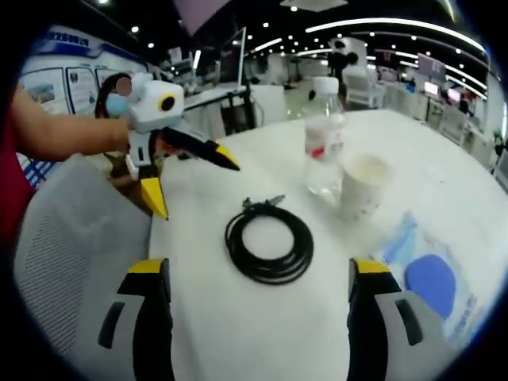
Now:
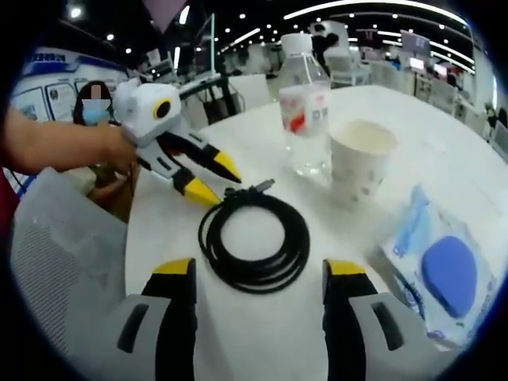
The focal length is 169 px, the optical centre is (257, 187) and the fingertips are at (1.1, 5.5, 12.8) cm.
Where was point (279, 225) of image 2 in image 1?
[289, 233]
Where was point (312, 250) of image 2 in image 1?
[314, 255]
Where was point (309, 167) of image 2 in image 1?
[321, 187]
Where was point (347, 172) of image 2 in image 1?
[352, 196]
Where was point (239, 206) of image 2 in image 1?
[256, 215]
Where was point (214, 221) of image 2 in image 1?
[237, 225]
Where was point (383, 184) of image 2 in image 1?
[381, 207]
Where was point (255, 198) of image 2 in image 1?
[270, 210]
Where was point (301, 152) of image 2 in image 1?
[316, 175]
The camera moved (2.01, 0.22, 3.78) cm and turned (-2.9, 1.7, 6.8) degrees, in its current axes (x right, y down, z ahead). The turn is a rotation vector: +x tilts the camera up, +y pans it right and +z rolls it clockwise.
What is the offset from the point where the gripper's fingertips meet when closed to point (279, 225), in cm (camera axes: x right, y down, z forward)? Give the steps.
Same point in image 1: (289, 233)
Lens distortion: too large to triangulate
Estimated depth ≈ 17.2 cm
Right of the camera = (x − centre x) × depth / focal length = (279 − 257) × 17.2 / 169 = 2.2 cm
Down from the camera = (y − centre y) × depth / focal length = (225 − 187) × 17.2 / 169 = 3.9 cm
From the fingertips = (right, down, depth) − fingertips = (2.2, 3.9, 17.2) − (1.1, 5.5, 12.8) = (1.1, -1.6, 4.4) cm
Is that point where the fingertips would close? no
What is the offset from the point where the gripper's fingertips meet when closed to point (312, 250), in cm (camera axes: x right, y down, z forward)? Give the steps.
Same point in image 1: (314, 255)
Lens distortion: too large to triangulate
Estimated depth ≈ 14.4 cm
Right of the camera ≈ 5.1 cm
Down from the camera ≈ 5.9 cm
From the fingertips = (right, down, depth) − fingertips = (5.1, 5.9, 14.4) − (1.1, 5.5, 12.8) = (4.0, 0.4, 1.6) cm
Is that point where the fingertips would close? no
